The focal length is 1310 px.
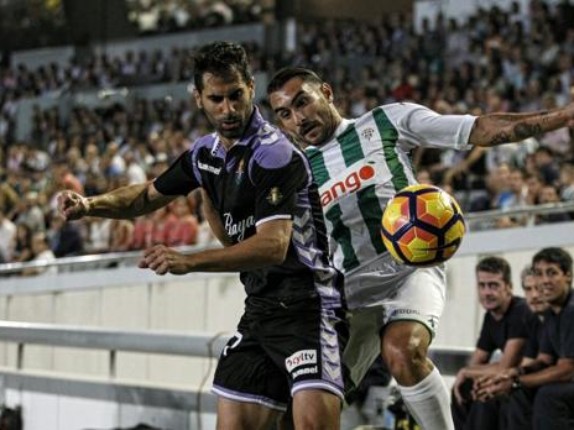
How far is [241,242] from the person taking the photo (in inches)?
219

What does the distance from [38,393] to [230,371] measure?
15.1ft

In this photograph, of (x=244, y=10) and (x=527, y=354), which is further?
(x=244, y=10)

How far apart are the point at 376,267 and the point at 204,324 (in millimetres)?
9123

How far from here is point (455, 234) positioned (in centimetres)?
639

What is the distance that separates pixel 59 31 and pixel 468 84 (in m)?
19.8

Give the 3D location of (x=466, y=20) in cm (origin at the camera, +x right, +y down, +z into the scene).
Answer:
(301, -326, 2189)

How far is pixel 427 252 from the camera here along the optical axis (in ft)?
20.8

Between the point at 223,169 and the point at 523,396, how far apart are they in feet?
10.3

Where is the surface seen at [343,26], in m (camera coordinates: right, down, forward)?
(1.19, -3.98, 27.64)

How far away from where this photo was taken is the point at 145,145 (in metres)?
21.1

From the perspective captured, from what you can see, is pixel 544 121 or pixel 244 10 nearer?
pixel 544 121

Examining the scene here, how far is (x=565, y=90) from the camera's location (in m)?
16.9

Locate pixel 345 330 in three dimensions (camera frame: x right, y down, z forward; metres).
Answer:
(0.28, 0.55, 6.21)

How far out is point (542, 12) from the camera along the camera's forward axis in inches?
776

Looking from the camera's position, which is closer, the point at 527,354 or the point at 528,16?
the point at 527,354

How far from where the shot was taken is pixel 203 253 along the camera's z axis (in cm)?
543

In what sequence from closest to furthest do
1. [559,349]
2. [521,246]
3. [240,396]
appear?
[240,396]
[559,349]
[521,246]

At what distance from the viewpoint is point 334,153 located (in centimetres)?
706

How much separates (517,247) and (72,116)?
1756 cm

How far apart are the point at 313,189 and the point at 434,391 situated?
1.38 m

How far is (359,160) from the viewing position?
6.97m

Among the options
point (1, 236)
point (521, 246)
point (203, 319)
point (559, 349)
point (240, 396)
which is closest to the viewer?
point (240, 396)
